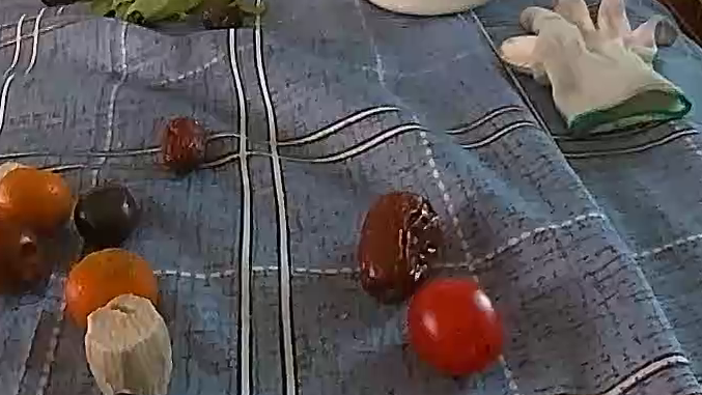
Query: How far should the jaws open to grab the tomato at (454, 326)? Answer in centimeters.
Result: Around 2.8 centimeters.
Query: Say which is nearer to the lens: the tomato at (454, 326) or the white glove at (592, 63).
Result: The tomato.
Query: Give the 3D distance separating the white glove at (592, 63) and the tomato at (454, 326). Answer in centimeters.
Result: Around 20.2 centimeters.
